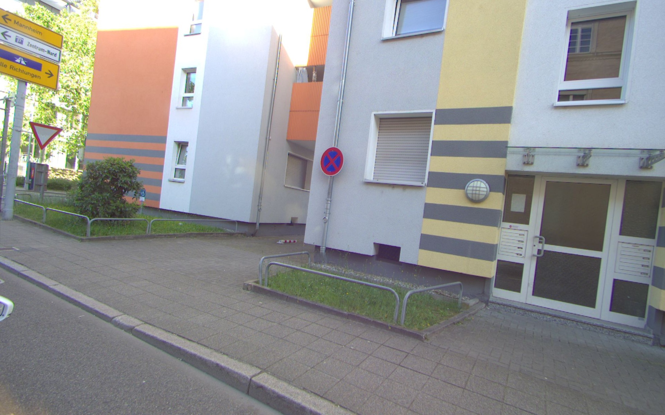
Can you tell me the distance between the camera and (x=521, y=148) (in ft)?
16.0

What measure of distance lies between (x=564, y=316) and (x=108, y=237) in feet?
31.6

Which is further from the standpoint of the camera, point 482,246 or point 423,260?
point 423,260

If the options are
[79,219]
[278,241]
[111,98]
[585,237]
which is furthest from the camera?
[111,98]

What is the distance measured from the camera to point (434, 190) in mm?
6244

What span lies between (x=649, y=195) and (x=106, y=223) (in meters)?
11.7

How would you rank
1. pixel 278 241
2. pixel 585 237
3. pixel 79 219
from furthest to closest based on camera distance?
pixel 278 241 > pixel 79 219 > pixel 585 237

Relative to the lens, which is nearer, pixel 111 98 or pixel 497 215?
pixel 497 215

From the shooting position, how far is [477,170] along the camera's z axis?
5.88 m

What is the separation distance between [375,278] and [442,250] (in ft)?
4.65

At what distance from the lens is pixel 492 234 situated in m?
5.73

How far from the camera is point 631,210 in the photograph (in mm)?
5156

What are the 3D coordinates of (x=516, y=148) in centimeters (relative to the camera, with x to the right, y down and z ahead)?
(301, -109, 564)

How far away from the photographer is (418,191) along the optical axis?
637 cm

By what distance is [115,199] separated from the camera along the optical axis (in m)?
9.36

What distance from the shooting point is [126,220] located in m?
9.66

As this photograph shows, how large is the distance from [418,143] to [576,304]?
374 cm

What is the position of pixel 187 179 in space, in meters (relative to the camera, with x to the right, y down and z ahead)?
(-5.63, -1.39, 13.17)

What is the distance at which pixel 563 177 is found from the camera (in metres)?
5.63

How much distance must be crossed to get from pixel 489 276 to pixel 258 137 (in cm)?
879

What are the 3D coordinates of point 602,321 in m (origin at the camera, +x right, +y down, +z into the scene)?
(4.12, 1.55, 5.24)

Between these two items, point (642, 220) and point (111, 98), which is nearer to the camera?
point (642, 220)

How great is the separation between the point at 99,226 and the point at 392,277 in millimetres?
7525
